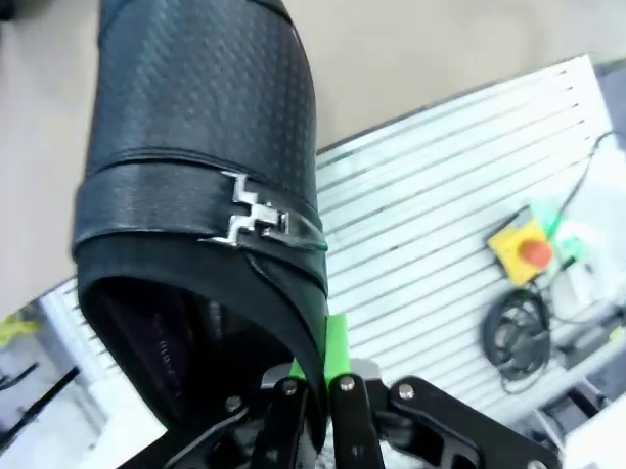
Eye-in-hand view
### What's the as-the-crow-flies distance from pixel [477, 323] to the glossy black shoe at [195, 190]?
573 mm

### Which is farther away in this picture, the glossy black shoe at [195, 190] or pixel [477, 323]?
pixel [477, 323]

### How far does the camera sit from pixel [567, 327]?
551 mm

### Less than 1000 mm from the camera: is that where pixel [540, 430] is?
yes

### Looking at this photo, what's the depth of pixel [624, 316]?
533 mm

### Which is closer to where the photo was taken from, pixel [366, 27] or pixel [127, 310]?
pixel [127, 310]

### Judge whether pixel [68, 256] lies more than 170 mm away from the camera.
yes

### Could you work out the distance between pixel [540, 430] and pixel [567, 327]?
217 mm

